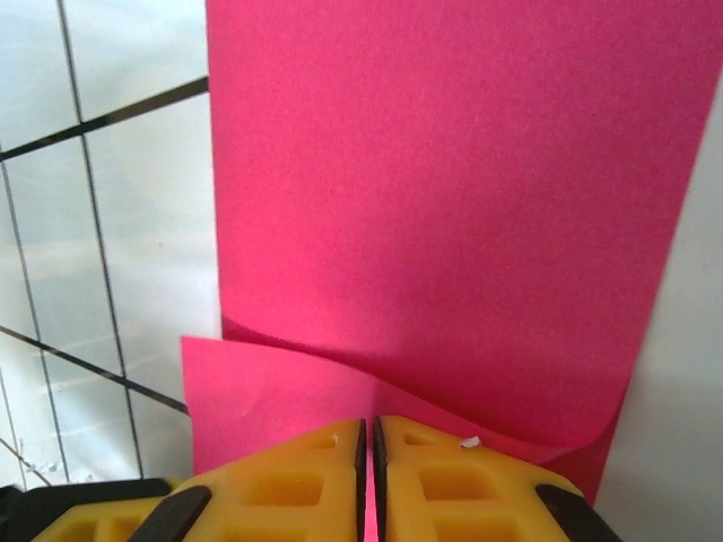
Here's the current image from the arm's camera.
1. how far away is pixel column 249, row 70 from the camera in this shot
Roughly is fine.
About 4 inches.
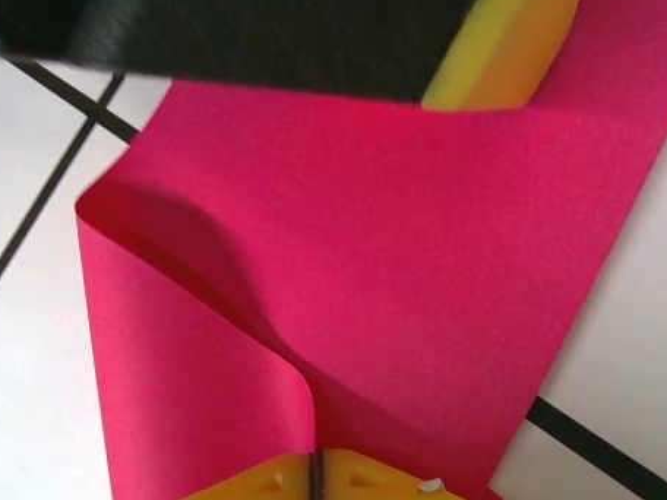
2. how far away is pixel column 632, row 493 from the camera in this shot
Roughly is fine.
About 3 inches.
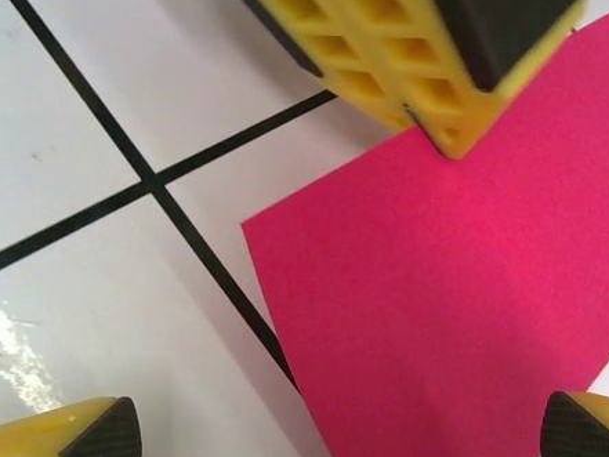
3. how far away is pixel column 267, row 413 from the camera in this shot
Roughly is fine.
About 5 inches.
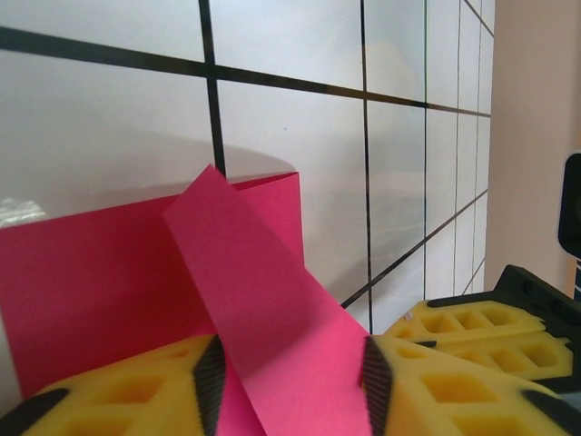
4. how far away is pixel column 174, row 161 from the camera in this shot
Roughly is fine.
About 4 inches.
